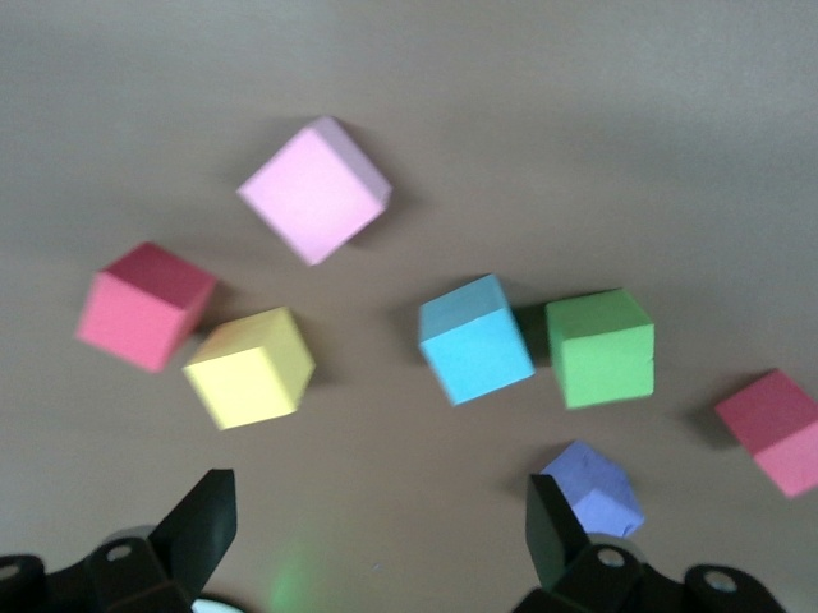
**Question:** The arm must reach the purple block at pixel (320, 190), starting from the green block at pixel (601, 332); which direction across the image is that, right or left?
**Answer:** left

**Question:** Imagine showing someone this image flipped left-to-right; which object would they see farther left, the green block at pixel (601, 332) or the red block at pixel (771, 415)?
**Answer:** the red block

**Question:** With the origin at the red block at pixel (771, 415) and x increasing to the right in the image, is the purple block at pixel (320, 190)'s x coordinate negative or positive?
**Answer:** negative

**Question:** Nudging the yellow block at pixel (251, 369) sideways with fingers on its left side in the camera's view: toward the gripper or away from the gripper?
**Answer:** toward the gripper

